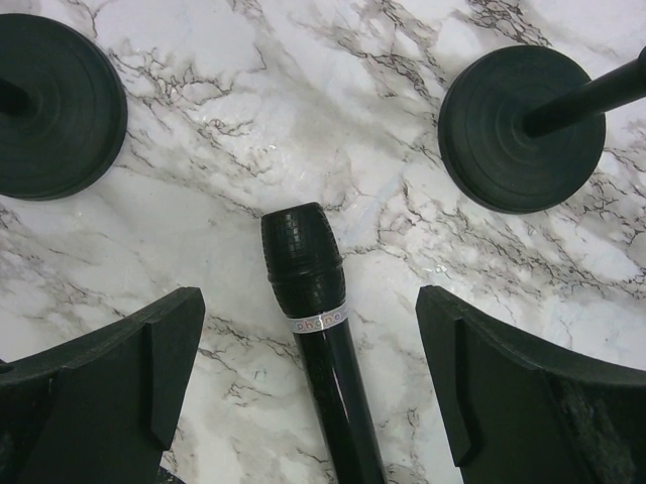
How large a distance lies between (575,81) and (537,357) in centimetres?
24.6

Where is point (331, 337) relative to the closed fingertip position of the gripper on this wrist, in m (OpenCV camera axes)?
(0.009, 0.033, 0.077)

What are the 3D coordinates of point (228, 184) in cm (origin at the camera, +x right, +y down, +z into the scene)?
(-6.2, -3.9, 25.5)

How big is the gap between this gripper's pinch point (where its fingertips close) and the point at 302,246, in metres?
0.074

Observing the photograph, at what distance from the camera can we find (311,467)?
26.4 centimetres

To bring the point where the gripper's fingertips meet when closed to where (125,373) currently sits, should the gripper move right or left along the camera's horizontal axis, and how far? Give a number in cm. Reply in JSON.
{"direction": "left", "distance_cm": 4.1}

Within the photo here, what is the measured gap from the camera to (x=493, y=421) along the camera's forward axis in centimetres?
8.5

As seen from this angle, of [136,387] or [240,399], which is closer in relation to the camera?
[136,387]

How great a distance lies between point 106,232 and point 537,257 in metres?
0.287

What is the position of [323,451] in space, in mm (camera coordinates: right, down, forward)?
(-1, 139, 265)

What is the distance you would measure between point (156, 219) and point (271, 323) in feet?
0.325

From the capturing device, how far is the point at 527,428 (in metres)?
0.070

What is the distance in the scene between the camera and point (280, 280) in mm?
224

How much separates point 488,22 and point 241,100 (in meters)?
0.173

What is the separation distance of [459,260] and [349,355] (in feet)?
0.328

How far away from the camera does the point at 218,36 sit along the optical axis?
251 mm

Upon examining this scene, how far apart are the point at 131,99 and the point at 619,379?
27.7cm

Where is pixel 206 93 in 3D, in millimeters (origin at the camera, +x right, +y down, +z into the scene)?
(-76, -97, 252)

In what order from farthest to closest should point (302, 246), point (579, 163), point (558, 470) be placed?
point (579, 163) > point (302, 246) > point (558, 470)

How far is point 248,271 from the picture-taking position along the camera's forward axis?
257 millimetres

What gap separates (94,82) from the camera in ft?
0.771

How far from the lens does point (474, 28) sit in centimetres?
26.3

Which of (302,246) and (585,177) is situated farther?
(585,177)

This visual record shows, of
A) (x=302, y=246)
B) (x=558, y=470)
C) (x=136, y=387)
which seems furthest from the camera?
(x=302, y=246)

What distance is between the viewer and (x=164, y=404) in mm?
112

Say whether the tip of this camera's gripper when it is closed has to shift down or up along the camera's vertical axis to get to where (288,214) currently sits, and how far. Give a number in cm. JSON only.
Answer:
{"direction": "up", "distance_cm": 3.6}
